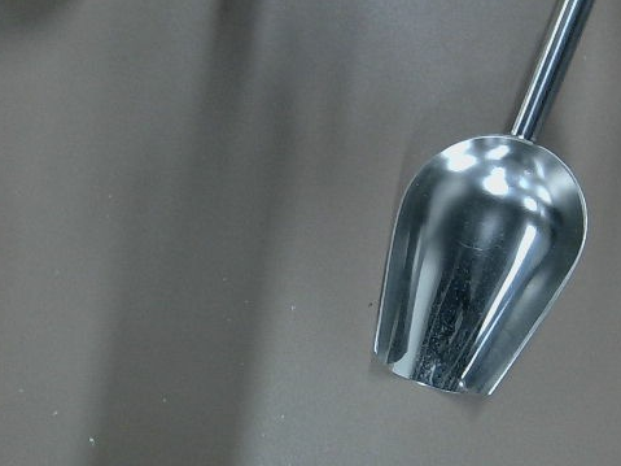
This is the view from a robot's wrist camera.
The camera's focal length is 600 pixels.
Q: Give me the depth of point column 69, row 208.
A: The camera's distance to point column 69, row 208 comes out to 14.2 in.
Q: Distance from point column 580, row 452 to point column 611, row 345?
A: Point column 611, row 345 and point column 580, row 452 are 2.6 in apart.
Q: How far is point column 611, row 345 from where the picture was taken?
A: The camera's distance to point column 611, row 345 comes out to 13.5 in.
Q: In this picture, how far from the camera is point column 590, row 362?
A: Seen from the camera, point column 590, row 362 lies at a depth of 13.5 in.
